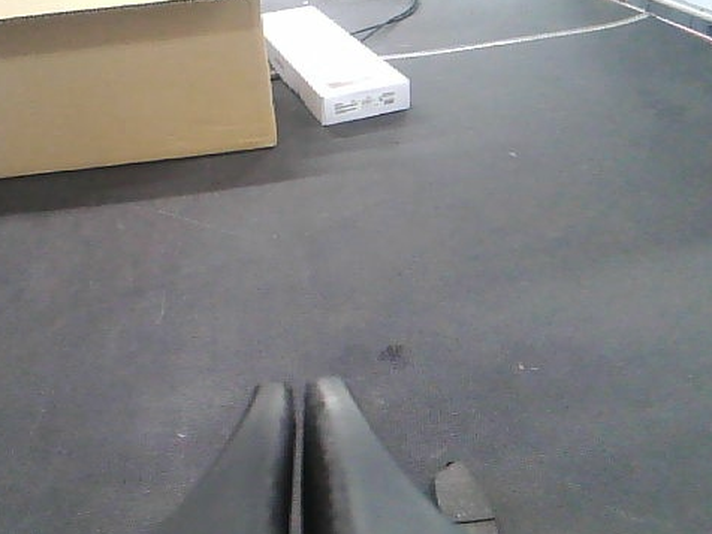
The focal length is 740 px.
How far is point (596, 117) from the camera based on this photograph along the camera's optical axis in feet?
3.47

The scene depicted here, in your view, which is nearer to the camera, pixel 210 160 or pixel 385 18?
pixel 210 160

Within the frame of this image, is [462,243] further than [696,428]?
Yes

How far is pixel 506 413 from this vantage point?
57.0cm

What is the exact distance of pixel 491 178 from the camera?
2.994 ft

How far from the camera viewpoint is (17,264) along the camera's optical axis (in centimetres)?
80.6

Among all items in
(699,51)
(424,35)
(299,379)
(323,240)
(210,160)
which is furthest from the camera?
(424,35)

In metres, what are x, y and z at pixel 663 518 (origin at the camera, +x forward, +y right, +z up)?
(0.488, 0.190, -0.157)

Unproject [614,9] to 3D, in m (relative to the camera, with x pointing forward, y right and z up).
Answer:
(1.508, 0.506, 0.508)

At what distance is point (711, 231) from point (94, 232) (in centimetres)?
66.7

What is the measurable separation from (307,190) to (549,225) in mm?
290

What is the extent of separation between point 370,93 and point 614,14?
2.173 ft

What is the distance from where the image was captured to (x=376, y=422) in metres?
0.56

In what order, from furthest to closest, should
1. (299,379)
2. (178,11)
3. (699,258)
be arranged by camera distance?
1. (178,11)
2. (699,258)
3. (299,379)

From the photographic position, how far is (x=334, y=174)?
0.95 meters

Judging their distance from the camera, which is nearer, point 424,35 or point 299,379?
point 299,379

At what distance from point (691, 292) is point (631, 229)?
0.384 feet

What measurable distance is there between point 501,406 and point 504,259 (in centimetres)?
21.3

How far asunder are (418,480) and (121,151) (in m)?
0.69

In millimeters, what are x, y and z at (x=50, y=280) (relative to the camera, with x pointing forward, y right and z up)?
(770, -325, -15)

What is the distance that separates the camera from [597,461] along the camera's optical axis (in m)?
0.53

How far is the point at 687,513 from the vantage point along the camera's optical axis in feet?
1.61

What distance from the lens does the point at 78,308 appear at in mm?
722
